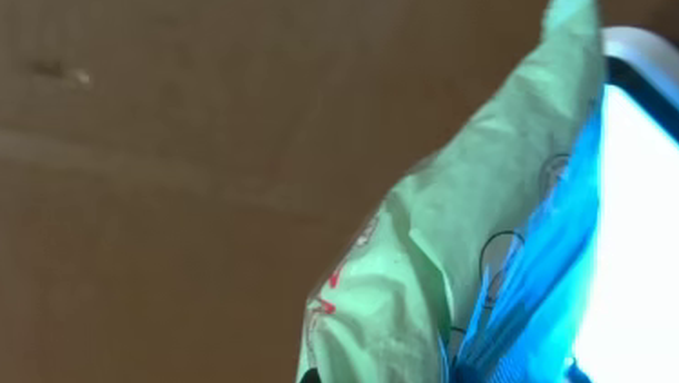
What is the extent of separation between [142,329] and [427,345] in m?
0.27

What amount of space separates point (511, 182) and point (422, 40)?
0.14m

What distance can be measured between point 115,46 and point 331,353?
6.83 inches

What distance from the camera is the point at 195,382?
35.6cm

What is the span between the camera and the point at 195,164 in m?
0.25

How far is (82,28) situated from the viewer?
0.21 metres

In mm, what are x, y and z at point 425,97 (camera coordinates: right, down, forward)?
(35, -38, 239)

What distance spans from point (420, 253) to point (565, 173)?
0.105 ft

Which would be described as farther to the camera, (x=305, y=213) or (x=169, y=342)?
(x=169, y=342)

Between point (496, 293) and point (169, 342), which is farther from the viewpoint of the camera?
point (169, 342)

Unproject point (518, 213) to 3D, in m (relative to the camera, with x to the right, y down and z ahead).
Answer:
(0.029, 0.004, 0.095)

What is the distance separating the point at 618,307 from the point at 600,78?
6.6 centimetres

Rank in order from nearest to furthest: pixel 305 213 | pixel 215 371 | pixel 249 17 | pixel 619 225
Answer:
pixel 619 225, pixel 249 17, pixel 305 213, pixel 215 371

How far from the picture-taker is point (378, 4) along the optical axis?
213 millimetres

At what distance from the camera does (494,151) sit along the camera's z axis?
10.1cm

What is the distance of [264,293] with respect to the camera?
309 millimetres

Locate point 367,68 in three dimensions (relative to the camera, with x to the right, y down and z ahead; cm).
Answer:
(1.1, -4.8, 23.0)

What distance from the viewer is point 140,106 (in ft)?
0.77

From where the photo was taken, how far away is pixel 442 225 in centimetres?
9.2

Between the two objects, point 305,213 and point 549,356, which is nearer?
point 549,356

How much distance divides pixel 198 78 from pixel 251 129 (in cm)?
2.9

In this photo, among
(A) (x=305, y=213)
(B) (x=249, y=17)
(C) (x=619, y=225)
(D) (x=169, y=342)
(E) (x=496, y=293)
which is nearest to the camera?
(E) (x=496, y=293)

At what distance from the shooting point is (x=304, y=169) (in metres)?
0.26
